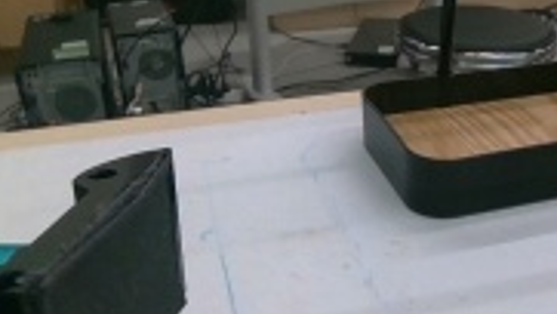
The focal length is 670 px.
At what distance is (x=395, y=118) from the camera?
1.226ft

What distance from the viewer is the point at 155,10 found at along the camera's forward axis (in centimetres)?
184.5

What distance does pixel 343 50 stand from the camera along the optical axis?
252.3 centimetres

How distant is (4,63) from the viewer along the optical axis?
2509 millimetres

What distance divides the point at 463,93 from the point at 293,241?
0.15m

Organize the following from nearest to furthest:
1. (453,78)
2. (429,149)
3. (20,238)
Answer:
(20,238), (429,149), (453,78)

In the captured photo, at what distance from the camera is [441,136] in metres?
0.35

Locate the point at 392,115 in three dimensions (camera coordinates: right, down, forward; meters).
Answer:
(0.066, -0.024, 0.376)

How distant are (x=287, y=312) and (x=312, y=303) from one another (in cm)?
1.0

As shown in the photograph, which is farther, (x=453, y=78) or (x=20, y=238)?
(x=453, y=78)

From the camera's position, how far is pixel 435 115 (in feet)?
1.23

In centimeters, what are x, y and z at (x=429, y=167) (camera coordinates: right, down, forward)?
(6.8, 0.5, 29.4)

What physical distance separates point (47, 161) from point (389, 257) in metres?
0.21

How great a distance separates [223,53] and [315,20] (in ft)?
1.36

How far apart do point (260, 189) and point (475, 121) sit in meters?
0.13

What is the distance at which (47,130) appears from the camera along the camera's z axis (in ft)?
1.49

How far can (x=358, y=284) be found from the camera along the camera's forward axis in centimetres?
26.8

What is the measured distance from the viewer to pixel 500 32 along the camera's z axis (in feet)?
4.09

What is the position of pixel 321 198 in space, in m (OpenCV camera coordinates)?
(0.022, 0.020, 0.329)

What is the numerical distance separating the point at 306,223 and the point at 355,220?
0.02 metres

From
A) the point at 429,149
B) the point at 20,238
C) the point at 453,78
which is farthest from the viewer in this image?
the point at 453,78

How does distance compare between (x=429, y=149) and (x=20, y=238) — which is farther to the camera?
(x=429, y=149)
